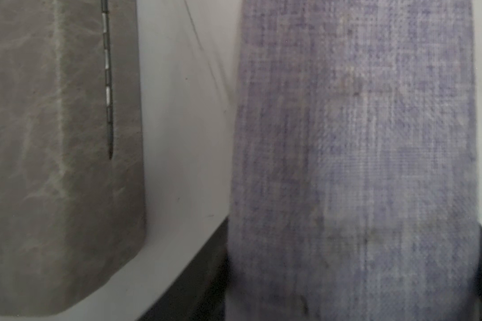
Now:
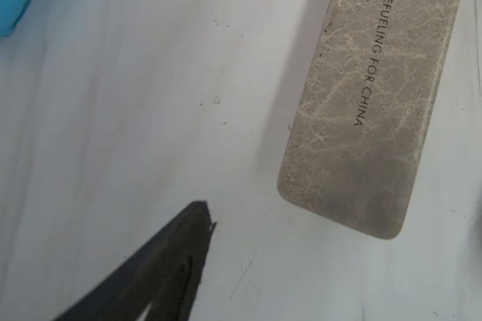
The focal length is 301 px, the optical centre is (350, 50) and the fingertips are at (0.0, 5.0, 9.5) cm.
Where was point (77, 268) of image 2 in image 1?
out of view
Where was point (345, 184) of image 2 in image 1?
out of view
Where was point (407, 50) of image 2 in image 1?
[8, 39]
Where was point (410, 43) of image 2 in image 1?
[9, 28]
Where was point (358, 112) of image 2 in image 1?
out of view
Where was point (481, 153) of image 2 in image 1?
[220, 125]
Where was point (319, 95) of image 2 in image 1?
out of view
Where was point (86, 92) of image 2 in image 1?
out of view
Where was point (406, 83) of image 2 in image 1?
[18, 86]
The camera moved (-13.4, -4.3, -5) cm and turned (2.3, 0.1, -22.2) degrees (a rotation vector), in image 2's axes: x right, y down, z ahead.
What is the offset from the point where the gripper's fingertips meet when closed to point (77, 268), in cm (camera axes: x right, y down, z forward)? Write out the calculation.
In image 1: out of view, so can't triangulate
Depth ≈ 19.5 cm
Right of the camera ≈ -17.8 cm
Down from the camera ≈ 13.3 cm
From the fingertips = (right, down, depth) - fingertips = (-17.8, 13.3, 19.5) - (0.0, 5.0, 9.5) = (-17.8, 8.3, 10.0) cm
Between the fingers? no
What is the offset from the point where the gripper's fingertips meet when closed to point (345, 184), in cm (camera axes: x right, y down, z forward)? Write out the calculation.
In image 1: out of view, so can't triangulate
Depth ≈ 14.6 cm
Right of the camera ≈ -0.2 cm
Down from the camera ≈ 6.1 cm
From the fingertips = (right, down, depth) - fingertips = (-0.2, 6.1, 14.6) - (0.0, 5.0, 9.5) = (-0.2, 1.1, 5.1) cm
Between the fingers? no
